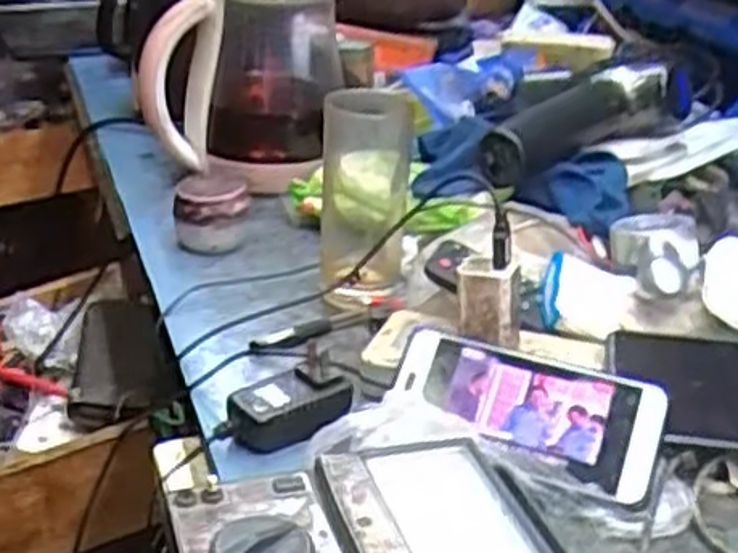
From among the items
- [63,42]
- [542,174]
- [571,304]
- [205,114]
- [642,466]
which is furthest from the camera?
[63,42]

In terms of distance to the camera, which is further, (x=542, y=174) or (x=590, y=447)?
(x=542, y=174)

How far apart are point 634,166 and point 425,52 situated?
41.2cm

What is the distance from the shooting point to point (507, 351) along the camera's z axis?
64.6 cm

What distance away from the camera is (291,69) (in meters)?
1.072

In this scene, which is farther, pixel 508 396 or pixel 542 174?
pixel 542 174

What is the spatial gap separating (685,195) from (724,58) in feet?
0.657

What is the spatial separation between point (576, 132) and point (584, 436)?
39.5 cm

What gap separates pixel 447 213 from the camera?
0.849 meters

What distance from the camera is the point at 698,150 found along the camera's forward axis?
3.302ft

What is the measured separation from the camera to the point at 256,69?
1066 millimetres

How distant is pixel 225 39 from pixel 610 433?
557 millimetres

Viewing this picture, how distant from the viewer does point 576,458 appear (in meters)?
0.595

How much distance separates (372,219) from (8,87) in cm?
92.0

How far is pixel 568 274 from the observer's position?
72.4cm

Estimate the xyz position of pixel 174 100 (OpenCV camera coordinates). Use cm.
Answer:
(-20.4, -18.5, 109.2)

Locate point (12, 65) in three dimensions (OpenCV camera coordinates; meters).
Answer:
(-0.521, -0.309, 1.514)

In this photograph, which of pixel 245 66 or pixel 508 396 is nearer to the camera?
pixel 508 396

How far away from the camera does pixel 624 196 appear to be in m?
0.883

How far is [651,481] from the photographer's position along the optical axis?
0.585 metres

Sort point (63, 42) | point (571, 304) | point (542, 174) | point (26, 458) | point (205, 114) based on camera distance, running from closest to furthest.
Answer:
point (571, 304)
point (26, 458)
point (542, 174)
point (205, 114)
point (63, 42)

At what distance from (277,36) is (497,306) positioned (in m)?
0.476

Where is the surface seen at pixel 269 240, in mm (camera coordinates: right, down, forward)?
(-87, -32, 910)
